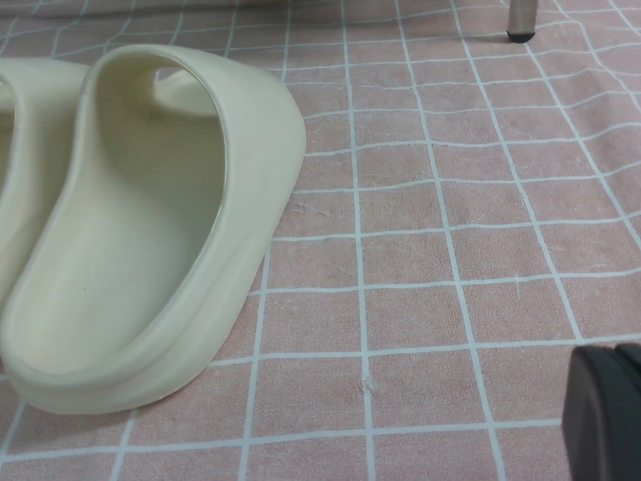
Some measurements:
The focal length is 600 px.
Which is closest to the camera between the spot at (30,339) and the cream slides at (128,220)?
spot at (30,339)
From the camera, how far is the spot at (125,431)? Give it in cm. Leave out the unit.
26.0
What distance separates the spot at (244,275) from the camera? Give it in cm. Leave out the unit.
30.1
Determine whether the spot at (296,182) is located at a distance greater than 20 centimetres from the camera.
yes
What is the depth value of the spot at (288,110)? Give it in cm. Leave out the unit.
37.9
